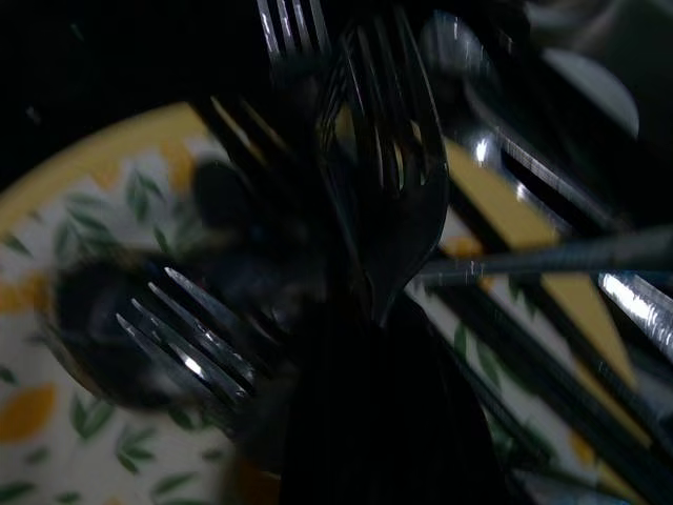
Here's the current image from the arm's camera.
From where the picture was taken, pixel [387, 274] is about 9.4 centimetres away.
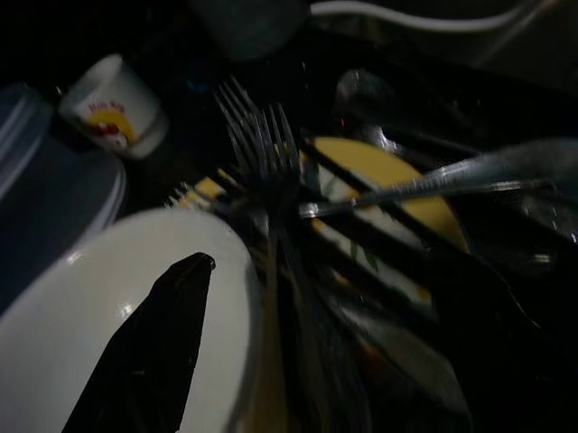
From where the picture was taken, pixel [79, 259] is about 20.5 centimetres away.
